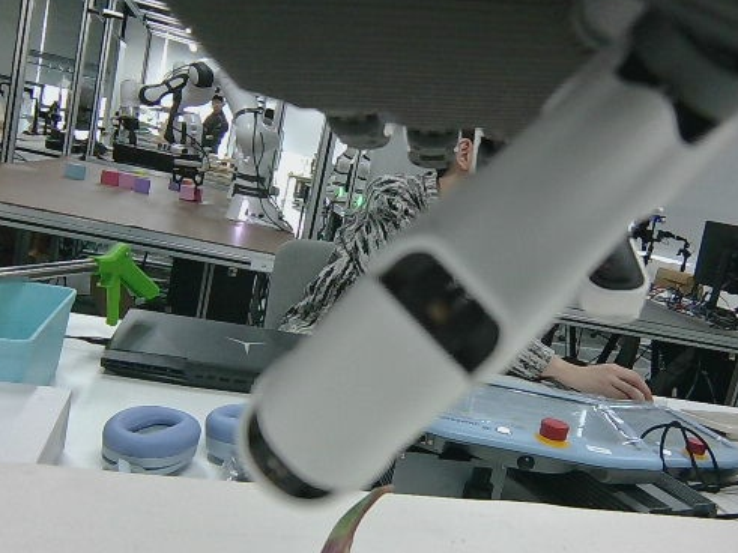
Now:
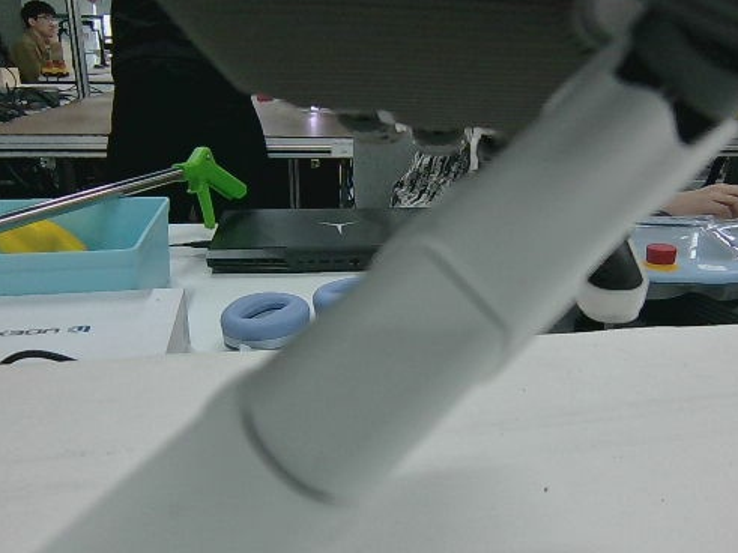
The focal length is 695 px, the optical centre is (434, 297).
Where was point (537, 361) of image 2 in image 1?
[424, 525]
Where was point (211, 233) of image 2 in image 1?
[111, 330]
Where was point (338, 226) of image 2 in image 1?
[245, 344]
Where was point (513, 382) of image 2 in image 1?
[397, 545]
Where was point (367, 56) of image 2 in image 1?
on the gripper
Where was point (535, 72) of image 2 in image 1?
on the gripper
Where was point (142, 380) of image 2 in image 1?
[6, 491]
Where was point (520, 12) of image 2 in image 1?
on the gripper
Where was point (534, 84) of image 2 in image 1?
on the gripper
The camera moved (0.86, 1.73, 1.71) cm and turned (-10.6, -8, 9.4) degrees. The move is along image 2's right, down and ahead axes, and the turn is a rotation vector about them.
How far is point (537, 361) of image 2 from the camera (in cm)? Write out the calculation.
In image 1: (424, 525)
Lens distortion: small
Without the rotation = (424, 525) rotated by (10.6, 8, -9.4) degrees = (546, 382)
Parallax in y = 382 − 361 = 21 px
Pixels from centre = 382 − 297 = 85 px
Depth = (focal length × move down − pixels from centre × move ahead) / parallax = (695 × 1.73 − 85 × 1.71) / 21 = (1202.35 − 145.35) / 21 = 1057 / 21 = 50.3 cm
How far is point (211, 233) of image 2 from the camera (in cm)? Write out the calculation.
In image 1: (111, 330)
Lens distortion: small
Without the rotation = (111, 330) rotated by (10.6, 8, -9.4) degrees = (221, 245)
Parallax in y = 245 − 233 = 12 px
Pixels from centre = 245 − 297 = -52 px
Depth = (focal length × move down − pixels from centre × move ahead) / parallax = (695 × 1.73 − (-52) × 1.71) / 12 = (1202.35 − (-88.92)) / 12 = 1291.27 / 12 = 107.6 cm
